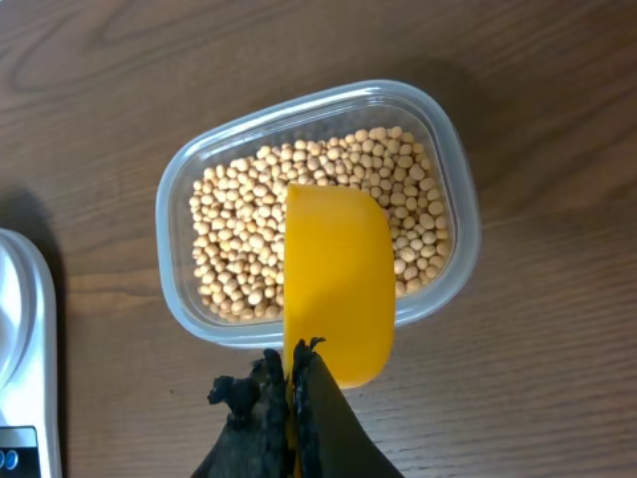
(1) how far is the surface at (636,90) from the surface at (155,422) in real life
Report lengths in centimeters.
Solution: 35.6 centimeters
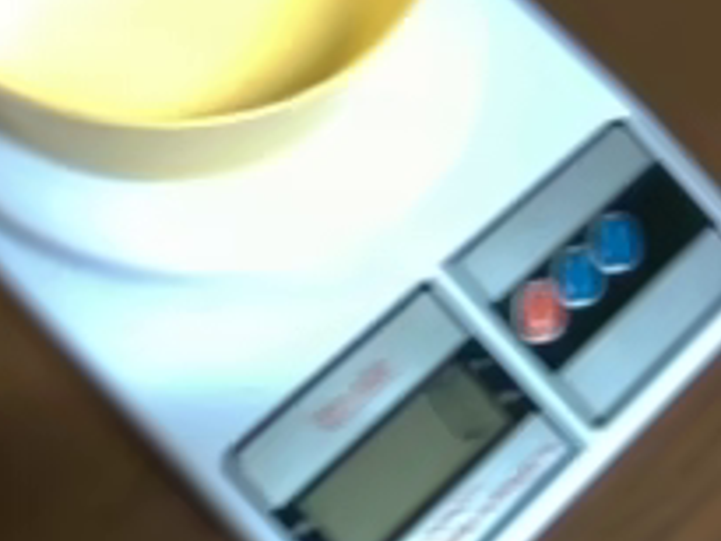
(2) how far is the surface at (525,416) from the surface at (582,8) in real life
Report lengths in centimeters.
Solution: 13.9 centimeters
